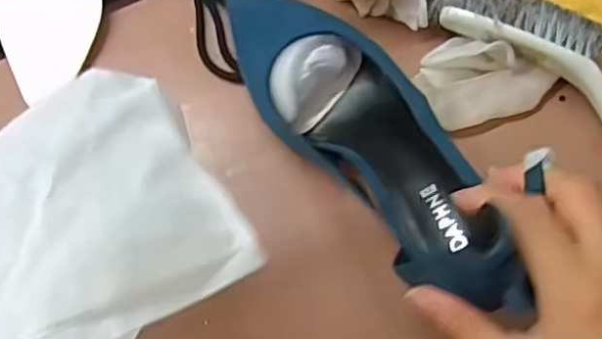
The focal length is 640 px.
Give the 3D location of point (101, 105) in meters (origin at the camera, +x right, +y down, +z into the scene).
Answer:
(-0.068, -0.021, 0.216)

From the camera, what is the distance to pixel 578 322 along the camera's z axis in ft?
0.811

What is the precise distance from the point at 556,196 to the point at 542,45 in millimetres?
163

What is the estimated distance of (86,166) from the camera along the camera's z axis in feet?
0.659

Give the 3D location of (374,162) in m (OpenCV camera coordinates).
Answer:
(0.040, -0.003, 0.371)

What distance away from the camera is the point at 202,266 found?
211 millimetres

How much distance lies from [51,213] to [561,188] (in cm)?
19.7

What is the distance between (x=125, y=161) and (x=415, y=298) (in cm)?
15.1

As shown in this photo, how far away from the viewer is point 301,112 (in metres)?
0.391

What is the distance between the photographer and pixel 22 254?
0.186 m

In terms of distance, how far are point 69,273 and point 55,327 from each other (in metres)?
0.016

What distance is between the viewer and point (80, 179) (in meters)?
0.197

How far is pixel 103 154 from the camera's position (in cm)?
20.6

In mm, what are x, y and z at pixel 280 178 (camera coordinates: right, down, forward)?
(-14, 7, 410)

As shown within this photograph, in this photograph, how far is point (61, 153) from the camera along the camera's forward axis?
201 millimetres

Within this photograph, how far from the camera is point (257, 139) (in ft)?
1.408

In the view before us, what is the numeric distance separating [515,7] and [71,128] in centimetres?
29.5
